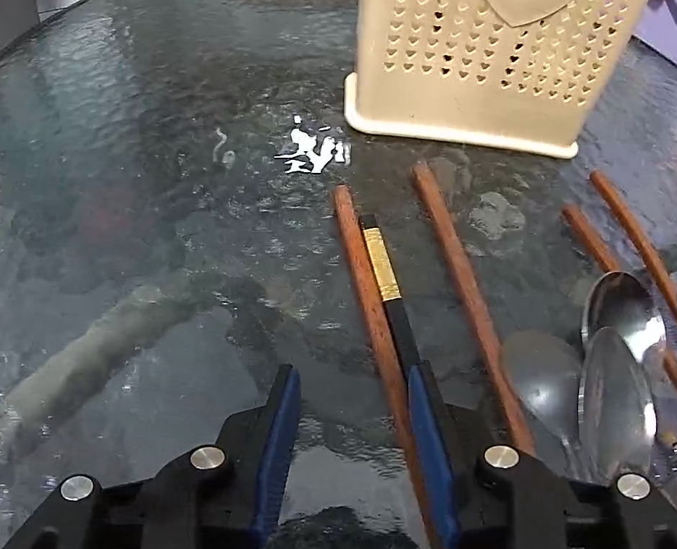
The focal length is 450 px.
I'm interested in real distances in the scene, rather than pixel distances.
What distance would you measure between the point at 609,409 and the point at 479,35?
16.1cm

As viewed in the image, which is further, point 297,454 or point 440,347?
point 440,347

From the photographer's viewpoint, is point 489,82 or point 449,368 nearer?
point 449,368

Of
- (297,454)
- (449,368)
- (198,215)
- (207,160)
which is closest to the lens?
(297,454)

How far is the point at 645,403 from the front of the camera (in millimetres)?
117

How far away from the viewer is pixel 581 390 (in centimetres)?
12.5

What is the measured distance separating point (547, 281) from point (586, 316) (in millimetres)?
35

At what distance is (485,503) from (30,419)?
0.457 feet

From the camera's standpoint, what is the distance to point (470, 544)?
2.44 inches

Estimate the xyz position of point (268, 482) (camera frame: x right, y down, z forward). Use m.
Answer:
(-0.013, 0.038, 0.075)

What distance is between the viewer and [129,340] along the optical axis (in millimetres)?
140

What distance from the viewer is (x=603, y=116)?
0.883 feet

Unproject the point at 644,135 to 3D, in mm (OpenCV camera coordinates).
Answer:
(228, -103, 263)

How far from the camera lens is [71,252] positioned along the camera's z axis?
0.526ft

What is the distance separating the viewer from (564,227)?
190mm

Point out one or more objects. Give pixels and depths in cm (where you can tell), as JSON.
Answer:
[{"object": "black chopstick", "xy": [391, 295], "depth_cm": 15.3}, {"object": "glass table", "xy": [83, 179]}]

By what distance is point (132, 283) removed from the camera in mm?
154

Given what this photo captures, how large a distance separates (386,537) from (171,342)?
92 mm
